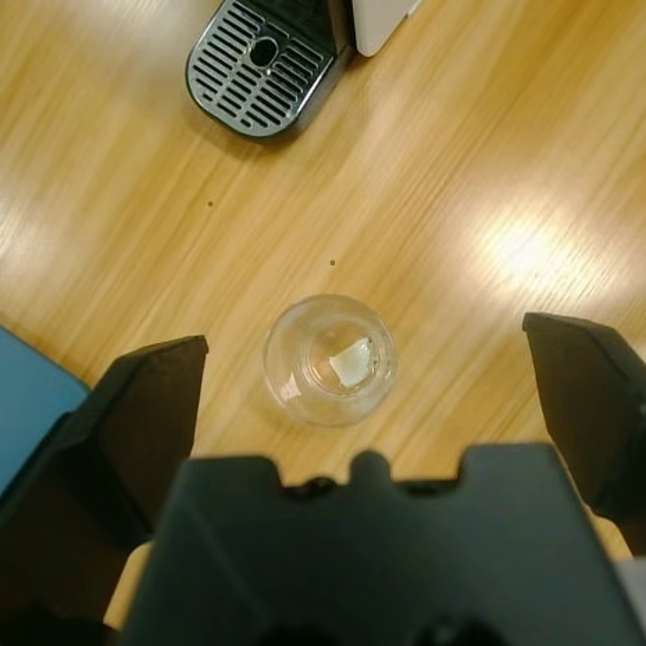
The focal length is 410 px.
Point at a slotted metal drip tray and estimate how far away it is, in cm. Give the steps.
Location: (253, 72)
Opposite edges: (198, 40), (305, 106)
Size in pixels = √((305 − 198)² + (106 − 40)²) = 126 px
Actual size ≈ 8.3 cm
Distance = focal length × actual size ÷ size in pixels = 410 × 8.3 ÷ 126 = 27.0 cm
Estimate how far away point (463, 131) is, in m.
0.28
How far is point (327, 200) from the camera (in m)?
0.29
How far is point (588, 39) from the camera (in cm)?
27.8
